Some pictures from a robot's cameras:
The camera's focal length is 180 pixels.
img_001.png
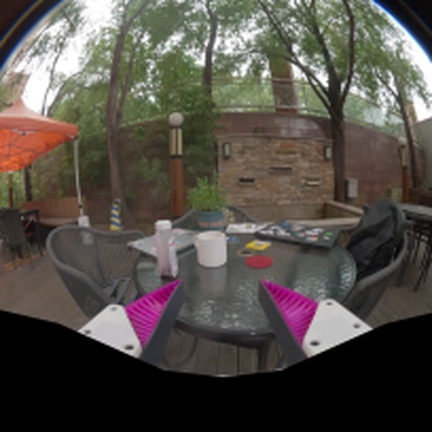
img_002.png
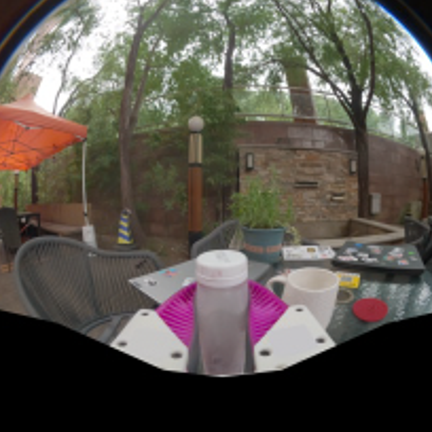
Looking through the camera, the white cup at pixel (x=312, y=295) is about 0.21 metres away.
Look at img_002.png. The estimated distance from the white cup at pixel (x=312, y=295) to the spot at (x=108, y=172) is 3.64 metres.
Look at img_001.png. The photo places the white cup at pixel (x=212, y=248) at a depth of 0.56 metres.
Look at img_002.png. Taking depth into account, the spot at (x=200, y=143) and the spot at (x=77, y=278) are 2.35 metres apart.
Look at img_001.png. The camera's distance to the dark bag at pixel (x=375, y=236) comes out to 0.56 metres.
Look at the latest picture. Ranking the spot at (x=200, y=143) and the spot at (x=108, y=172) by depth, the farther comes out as the spot at (x=108, y=172).
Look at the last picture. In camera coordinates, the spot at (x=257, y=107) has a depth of 2.96 metres.
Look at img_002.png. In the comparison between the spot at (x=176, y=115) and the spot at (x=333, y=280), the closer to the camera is the spot at (x=333, y=280).
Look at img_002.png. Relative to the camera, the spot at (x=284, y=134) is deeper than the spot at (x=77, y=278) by 2.46 metres.
